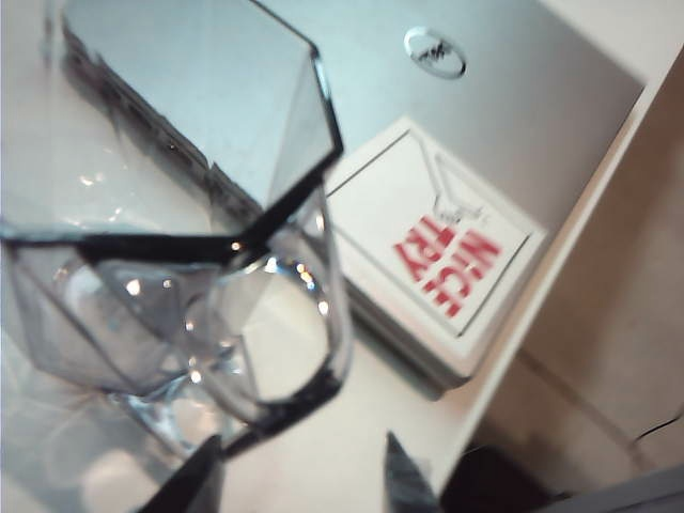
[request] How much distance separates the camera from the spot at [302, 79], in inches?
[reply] Approximately 9.1 in.
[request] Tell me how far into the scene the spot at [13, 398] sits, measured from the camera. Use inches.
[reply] About 5.7 in from the camera.
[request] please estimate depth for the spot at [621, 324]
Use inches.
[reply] Depth: 57.1 in.
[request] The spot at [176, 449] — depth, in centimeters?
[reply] The spot at [176, 449] sits about 15.0 cm away.
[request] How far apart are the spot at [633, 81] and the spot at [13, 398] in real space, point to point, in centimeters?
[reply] About 41.8 cm.
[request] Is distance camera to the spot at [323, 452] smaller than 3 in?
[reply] Nope
